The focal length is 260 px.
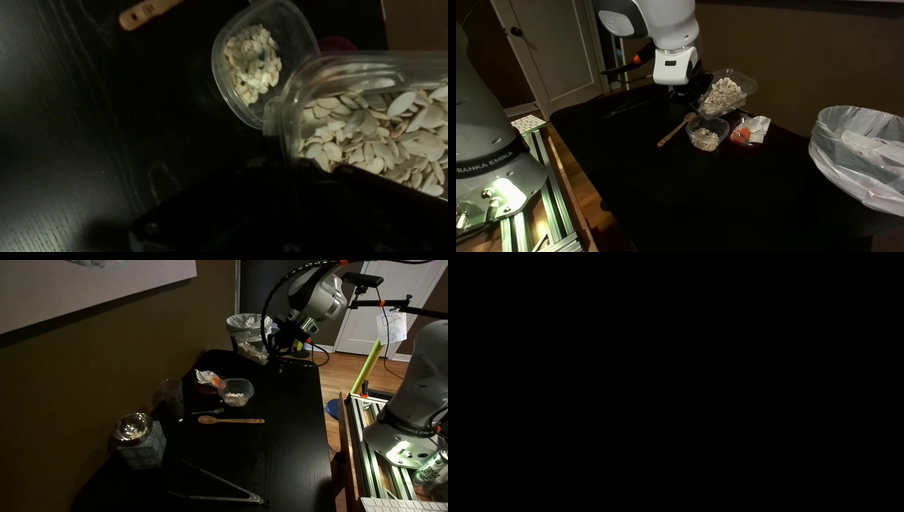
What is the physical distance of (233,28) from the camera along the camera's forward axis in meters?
0.329

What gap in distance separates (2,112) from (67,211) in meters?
0.141

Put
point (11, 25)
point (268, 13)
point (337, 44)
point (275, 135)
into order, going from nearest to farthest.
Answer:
point (275, 135), point (11, 25), point (268, 13), point (337, 44)

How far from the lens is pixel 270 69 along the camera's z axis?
417 mm

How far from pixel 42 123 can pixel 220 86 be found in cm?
22.4

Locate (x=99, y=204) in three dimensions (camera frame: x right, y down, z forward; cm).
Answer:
(-17.1, 10.6, 34.8)

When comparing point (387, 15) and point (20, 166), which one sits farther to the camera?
point (387, 15)

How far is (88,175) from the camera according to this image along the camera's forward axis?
0.339m

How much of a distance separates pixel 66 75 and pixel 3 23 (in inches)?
3.11

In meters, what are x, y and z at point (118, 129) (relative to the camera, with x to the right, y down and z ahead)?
(-0.145, 0.004, 0.349)

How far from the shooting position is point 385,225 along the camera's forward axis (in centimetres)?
7.8

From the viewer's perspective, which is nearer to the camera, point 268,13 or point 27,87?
point 27,87

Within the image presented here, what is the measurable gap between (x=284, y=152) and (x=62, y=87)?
298mm

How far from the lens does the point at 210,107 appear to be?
1.327 feet

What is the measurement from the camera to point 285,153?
0.141 metres

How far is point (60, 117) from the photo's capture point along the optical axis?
0.318m

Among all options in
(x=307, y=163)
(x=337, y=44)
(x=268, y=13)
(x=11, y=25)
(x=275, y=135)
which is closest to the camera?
(x=307, y=163)

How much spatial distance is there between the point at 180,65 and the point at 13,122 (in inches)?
8.43

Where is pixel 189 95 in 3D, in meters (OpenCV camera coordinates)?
(-0.055, -0.048, 0.387)

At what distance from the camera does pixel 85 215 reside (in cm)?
34.2

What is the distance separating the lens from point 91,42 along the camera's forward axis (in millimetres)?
324

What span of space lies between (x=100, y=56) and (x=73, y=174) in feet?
0.510

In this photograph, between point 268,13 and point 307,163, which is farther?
point 268,13
